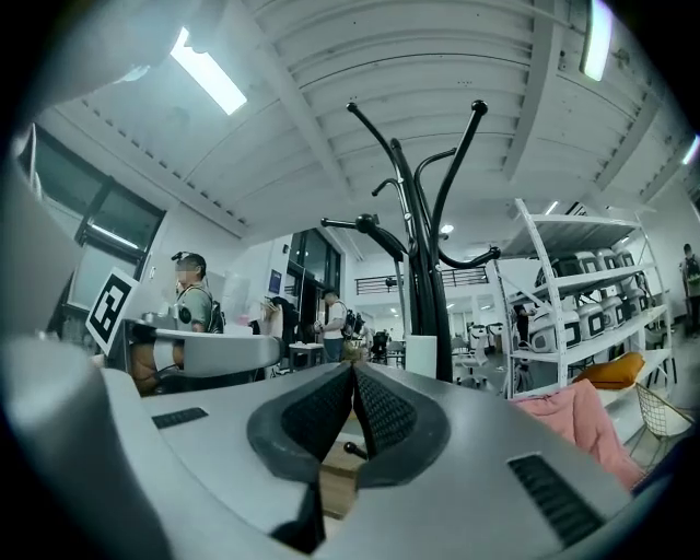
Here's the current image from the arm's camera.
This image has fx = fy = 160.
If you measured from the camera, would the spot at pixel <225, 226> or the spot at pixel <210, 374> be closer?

The spot at pixel <210, 374>.

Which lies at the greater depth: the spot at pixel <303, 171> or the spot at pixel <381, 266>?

The spot at pixel <381, 266>.

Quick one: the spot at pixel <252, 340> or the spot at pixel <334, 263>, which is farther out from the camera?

The spot at pixel <334, 263>.

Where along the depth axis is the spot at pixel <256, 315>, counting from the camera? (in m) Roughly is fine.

2.3m.

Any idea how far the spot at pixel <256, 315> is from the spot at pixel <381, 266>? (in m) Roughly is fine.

3.7m.

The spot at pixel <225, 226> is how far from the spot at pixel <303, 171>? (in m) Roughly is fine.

1.5m.

